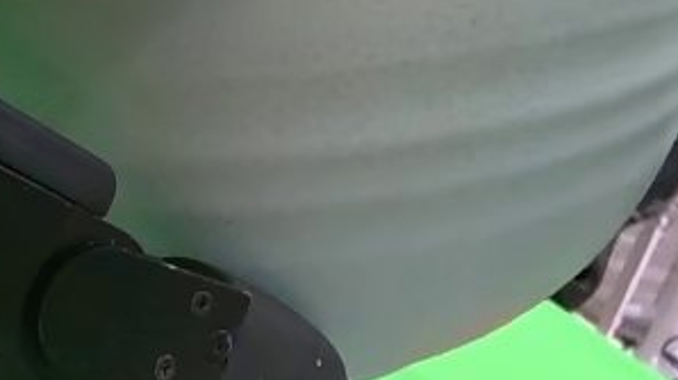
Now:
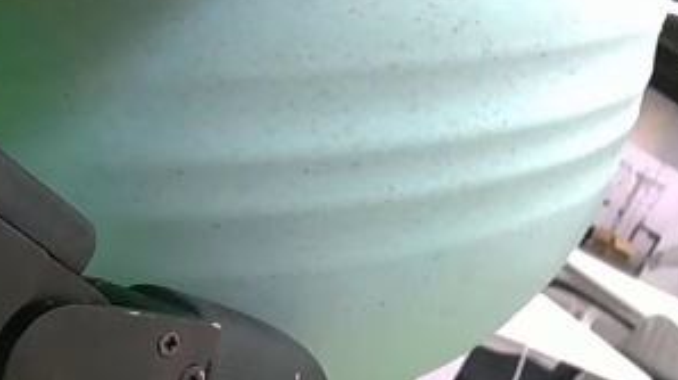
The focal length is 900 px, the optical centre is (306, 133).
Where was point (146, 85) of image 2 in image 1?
moved
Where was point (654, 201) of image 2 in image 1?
hidden
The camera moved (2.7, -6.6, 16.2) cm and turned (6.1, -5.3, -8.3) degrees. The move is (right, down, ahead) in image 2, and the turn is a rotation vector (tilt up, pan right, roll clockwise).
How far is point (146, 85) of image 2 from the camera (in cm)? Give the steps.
Same point in image 1: it moved, so can't triangulate
Estimated depth ≈ 12.7 cm
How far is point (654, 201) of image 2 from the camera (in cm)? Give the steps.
Same point in image 1: hidden, so can't triangulate
Estimated depth ≈ 584.4 cm
